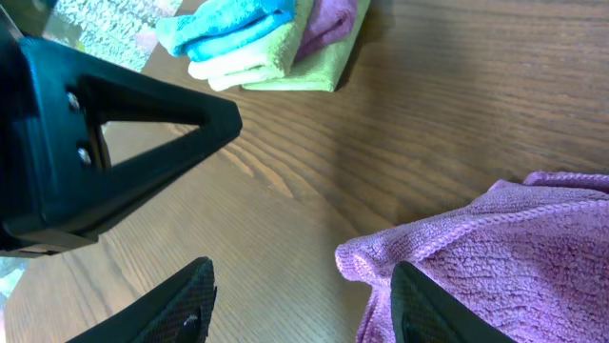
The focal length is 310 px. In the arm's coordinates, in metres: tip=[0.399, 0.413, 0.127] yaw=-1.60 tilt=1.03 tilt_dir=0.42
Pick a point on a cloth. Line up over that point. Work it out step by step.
Cloth: at (512, 252)
Spot straight below the gripper: (424, 302)
Gap right in the image: about 0.053 m
Gap up in the image: about 0.020 m
Image right, in the arm's axes = (cos(yaw), sin(yaw)) = (cos(-1.60), sin(-1.60)) = (-0.029, -1.000)
Image up, in the arm's axes = (-sin(yaw), cos(yaw)) = (1.000, -0.029)
Move = gap right * image right + gap up * image up = 0.053 * (-0.029, -1.000) + 0.020 * (1.000, -0.029) = (0.018, -0.054) m
Target = tip + move = (0.399, 0.413) + (0.018, -0.054) = (0.417, 0.359) m
Distance to move = sqrt(0.018^2 + (-0.054)^2) = 0.057 m
Lined up before the move (within 0.02 m)? 0.057 >= 0.02, so no
